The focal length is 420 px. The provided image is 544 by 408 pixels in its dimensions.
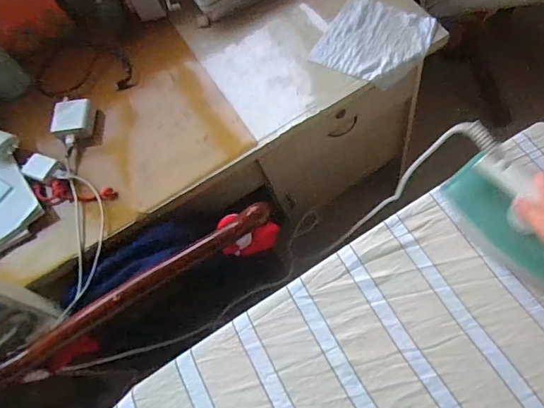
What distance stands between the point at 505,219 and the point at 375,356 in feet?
0.787

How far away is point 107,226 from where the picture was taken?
0.674 metres

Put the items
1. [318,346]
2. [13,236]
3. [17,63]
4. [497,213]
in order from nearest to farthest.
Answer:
[497,213]
[318,346]
[13,236]
[17,63]

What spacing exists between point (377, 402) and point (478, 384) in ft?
0.413

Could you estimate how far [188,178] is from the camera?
0.689m

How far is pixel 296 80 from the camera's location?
0.694 metres

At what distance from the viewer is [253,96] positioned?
27.57 inches

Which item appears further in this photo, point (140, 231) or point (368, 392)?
point (140, 231)

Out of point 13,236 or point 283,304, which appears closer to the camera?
point 283,304

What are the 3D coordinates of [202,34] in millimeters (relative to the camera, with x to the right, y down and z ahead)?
(-121, -307, 764)

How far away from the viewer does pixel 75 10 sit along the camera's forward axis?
74.8cm

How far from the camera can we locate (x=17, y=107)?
2.420 ft

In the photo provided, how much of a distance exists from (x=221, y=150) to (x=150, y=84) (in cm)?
18.0

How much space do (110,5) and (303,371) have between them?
665 mm

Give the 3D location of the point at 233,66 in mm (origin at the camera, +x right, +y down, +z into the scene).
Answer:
(-62, -241, 732)

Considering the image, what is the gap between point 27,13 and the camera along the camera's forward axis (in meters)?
0.737

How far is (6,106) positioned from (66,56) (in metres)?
0.119

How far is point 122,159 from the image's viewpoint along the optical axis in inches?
27.70

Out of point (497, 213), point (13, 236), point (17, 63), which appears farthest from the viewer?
point (17, 63)

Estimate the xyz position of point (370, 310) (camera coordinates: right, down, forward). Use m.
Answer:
(0.132, 0.139, 0.550)

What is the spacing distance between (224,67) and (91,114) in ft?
0.733

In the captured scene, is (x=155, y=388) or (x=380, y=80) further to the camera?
(x=380, y=80)

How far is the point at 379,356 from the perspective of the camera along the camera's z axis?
0.531 m
